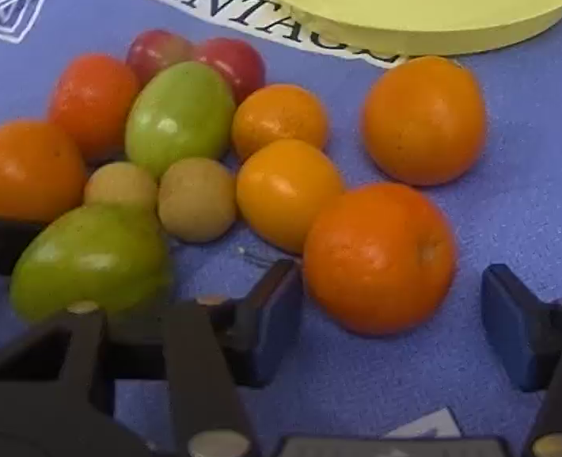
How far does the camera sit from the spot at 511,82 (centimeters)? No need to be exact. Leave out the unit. 23
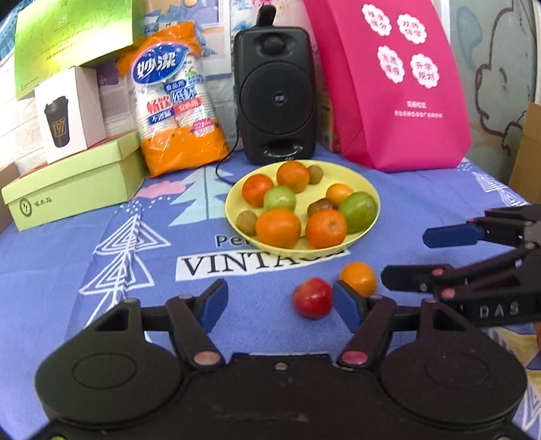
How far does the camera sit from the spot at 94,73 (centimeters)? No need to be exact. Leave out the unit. 31
